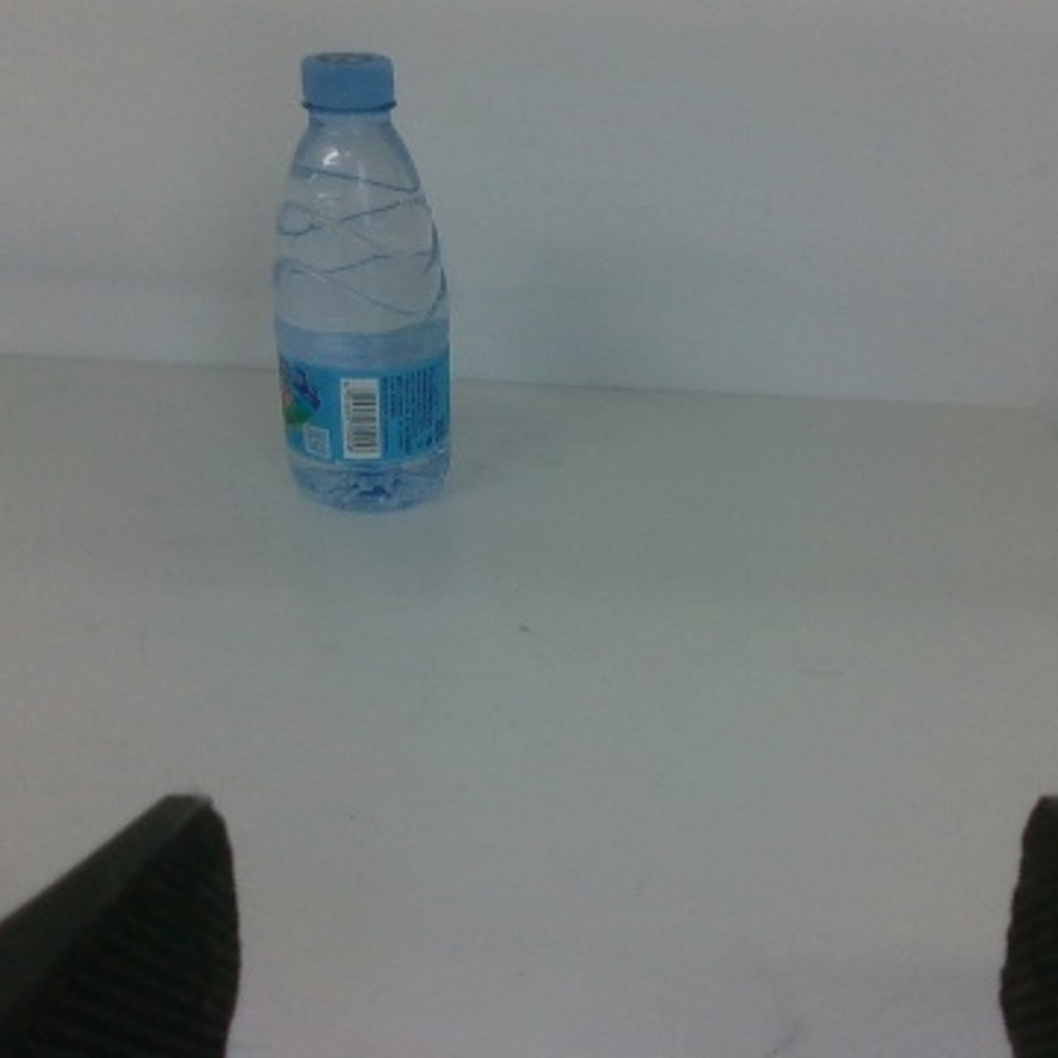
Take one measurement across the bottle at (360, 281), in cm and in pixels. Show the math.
True span ≈ 6.1 cm
Opposite edges: (277, 285), (442, 278)
Span in pixels = √((442 − 277)² + (285 − 278)²) = 165 px
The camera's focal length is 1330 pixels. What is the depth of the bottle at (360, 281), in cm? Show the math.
Depth = focal length × true span / span in pixels = 1330 × 6.1 / 165 = 49.2 cm
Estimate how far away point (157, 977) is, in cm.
9.8
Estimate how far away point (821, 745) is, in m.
0.403
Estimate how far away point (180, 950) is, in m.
0.102
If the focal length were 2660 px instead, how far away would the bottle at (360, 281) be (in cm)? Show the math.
Depth = focal length × true span / span in pixels = 2660 × 6.1 / 165 = 98.3 cm
